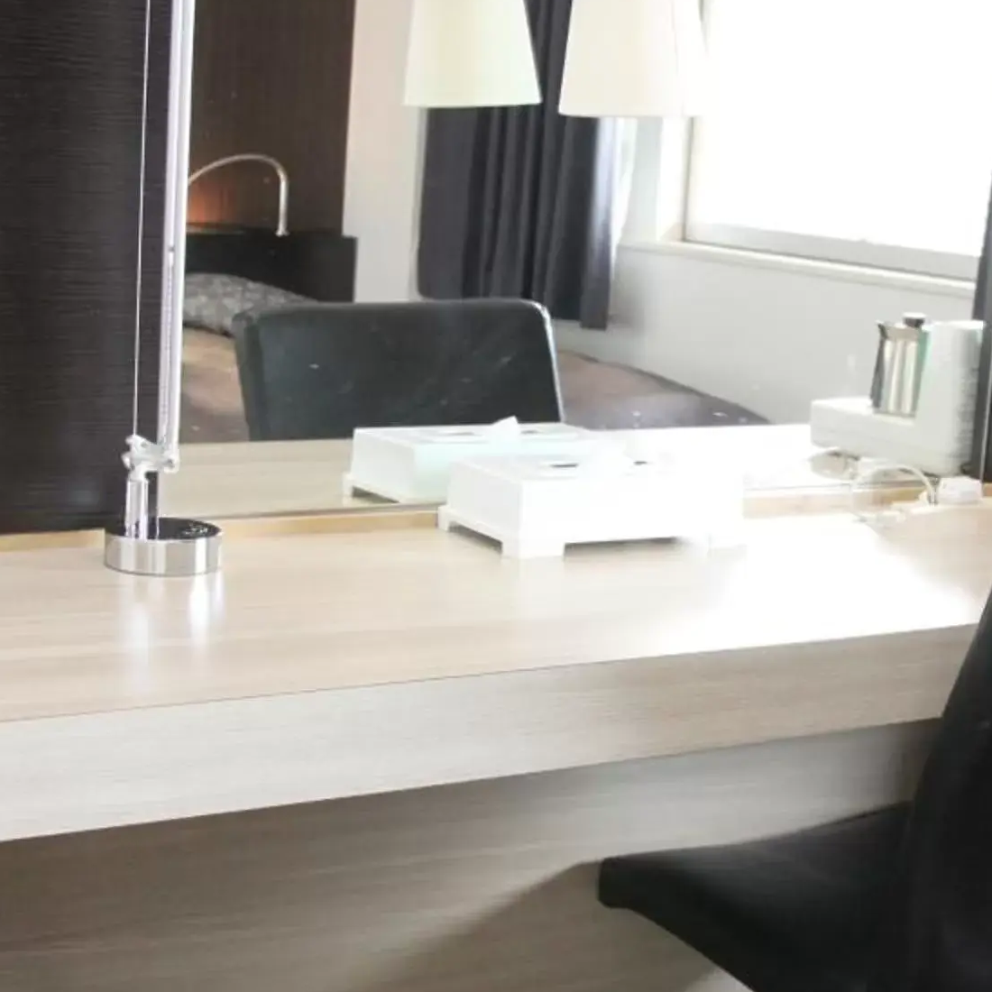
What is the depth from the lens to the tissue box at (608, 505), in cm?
217.2
